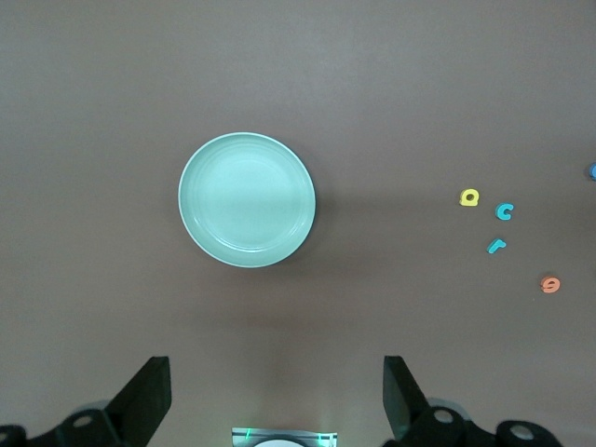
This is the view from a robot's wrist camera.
Centering the tool tip on the green plate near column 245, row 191 calls for a sideways translation of 7.2 cm left.
In tool coordinates, the vertical delta from the gripper's pointing axis to the green plate is 8.3 cm up.
